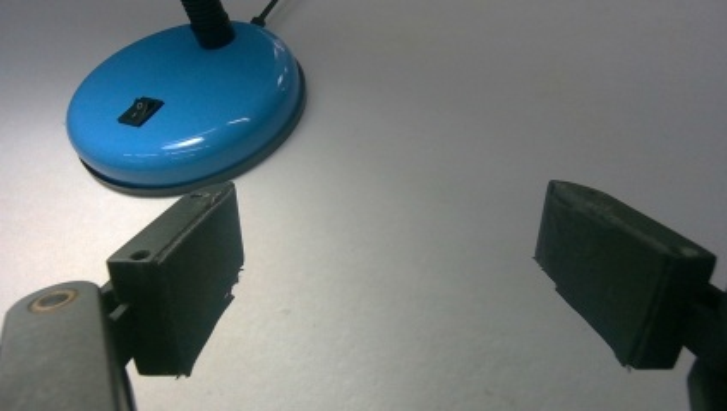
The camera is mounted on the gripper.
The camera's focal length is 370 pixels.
Looking at the point at (354, 48) and the small black rocker switch near (139, 108), the camera sits closer to the small black rocker switch near (139, 108).
The point at (498, 307) lies at roughly 15.0 centimetres from the camera.
Along the camera's viewing axis, the point at (462, 331) is 14.5 centimetres out.
Comparing how far the point at (384, 394) and the point at (218, 168) are from the camera, the farther is the point at (218, 168).
The point at (571, 387) is at a depth of 13.1 centimetres.
The real-world distance between the point at (462, 331) and the point at (571, 387) is approximately 4.1 centimetres.
